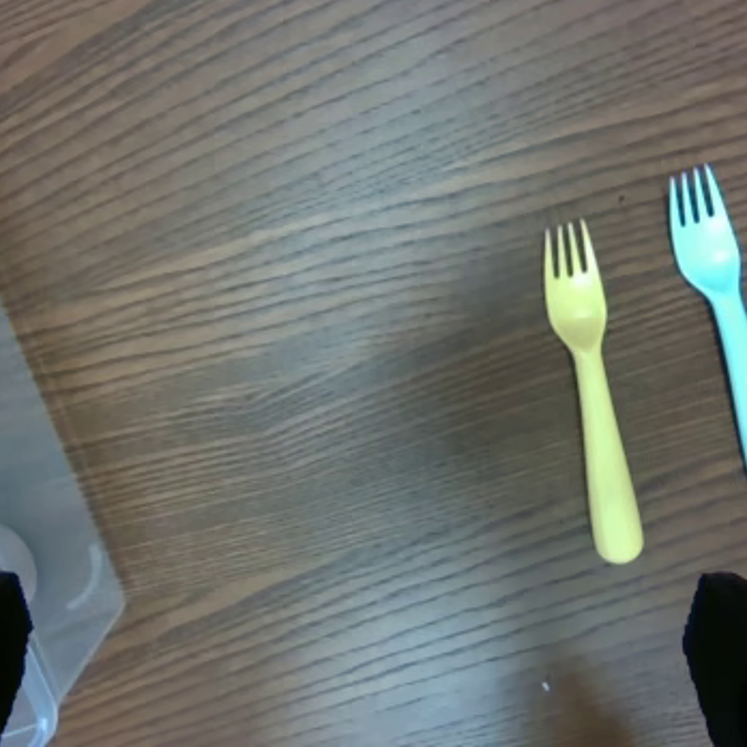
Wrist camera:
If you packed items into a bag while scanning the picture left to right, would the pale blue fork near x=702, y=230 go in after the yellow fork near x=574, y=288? yes
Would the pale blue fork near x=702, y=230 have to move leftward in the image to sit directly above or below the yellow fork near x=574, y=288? yes
